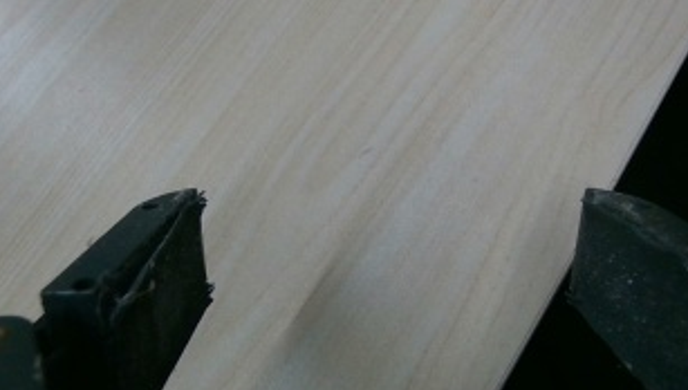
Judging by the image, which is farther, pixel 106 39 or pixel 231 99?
pixel 106 39

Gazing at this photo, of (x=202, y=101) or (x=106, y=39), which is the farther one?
(x=106, y=39)

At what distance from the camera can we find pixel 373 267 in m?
0.123

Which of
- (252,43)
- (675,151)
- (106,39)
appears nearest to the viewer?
(675,151)

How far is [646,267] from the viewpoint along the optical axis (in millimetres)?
72

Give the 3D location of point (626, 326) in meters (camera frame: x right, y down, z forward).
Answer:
(0.045, 0.021, 0.077)

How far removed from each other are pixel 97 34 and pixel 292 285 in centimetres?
13.9

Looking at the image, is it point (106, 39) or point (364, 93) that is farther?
point (106, 39)

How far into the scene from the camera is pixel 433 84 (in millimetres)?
138

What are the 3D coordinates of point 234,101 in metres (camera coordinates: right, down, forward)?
(-0.036, -0.030, 0.158)

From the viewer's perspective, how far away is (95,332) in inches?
2.51

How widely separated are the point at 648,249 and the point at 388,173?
0.070 m

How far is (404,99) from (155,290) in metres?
0.089

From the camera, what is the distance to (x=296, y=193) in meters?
0.137

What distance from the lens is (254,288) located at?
0.131m

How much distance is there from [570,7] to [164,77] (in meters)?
0.134

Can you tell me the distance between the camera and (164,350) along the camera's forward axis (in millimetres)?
80

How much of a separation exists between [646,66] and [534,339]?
0.075m

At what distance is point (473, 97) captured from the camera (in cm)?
13.2

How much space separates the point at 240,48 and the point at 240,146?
40 mm

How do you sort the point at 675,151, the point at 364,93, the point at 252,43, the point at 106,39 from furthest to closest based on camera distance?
the point at 106,39 > the point at 252,43 > the point at 364,93 > the point at 675,151

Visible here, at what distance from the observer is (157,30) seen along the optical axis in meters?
0.182

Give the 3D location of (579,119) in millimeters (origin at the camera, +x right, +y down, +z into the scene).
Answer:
(59, -19, 121)
